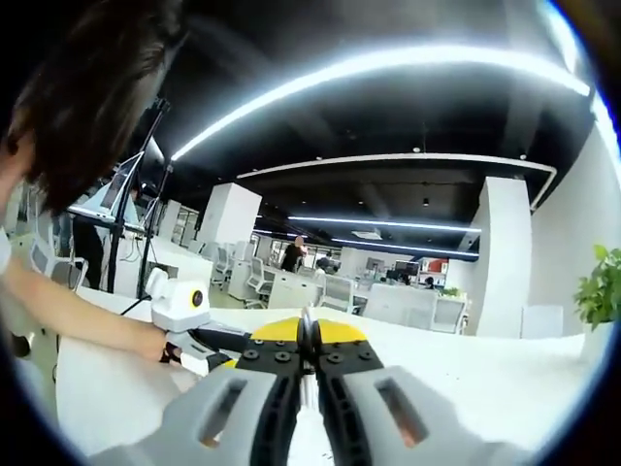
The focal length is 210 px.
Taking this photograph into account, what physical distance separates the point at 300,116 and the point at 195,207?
411.9cm

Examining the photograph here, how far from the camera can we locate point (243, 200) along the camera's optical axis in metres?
4.965

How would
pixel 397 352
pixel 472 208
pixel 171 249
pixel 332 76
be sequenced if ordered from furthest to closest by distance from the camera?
pixel 472 208 > pixel 171 249 > pixel 332 76 > pixel 397 352

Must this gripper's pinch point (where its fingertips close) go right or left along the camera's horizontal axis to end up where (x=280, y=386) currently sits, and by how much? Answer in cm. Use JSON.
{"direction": "left", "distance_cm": 2.1}

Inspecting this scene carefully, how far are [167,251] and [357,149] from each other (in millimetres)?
2951

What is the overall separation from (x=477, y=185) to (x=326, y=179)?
299.3 cm

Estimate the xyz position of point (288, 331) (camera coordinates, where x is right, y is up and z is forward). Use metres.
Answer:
(-0.010, -0.048, 0.089)

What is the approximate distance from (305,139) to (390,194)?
210.2cm

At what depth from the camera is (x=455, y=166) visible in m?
2.505

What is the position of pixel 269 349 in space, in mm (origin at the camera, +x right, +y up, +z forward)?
(-16, -47, 71)

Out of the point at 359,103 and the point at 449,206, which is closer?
the point at 359,103

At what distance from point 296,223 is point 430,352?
4722 mm

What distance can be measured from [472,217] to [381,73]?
13.063 feet

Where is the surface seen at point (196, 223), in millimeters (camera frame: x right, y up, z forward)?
(-3138, 191, 5061)

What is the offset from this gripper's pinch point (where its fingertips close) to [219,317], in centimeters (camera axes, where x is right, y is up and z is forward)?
(-27.1, -19.7, 38.5)

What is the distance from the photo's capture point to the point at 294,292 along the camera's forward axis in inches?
111.55

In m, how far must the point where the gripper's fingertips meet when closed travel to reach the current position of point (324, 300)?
2.684

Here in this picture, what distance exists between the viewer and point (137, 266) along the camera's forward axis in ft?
4.216

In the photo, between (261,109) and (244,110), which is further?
(261,109)

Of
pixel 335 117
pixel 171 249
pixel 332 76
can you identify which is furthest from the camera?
pixel 335 117

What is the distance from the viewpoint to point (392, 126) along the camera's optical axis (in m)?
2.339

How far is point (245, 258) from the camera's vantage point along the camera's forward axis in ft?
13.104

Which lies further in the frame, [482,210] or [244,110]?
[482,210]

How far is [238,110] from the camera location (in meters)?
2.166

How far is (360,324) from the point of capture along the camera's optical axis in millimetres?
819

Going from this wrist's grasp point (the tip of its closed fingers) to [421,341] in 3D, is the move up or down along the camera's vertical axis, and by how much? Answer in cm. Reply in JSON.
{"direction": "down", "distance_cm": 37.6}

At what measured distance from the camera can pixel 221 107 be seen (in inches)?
96.61
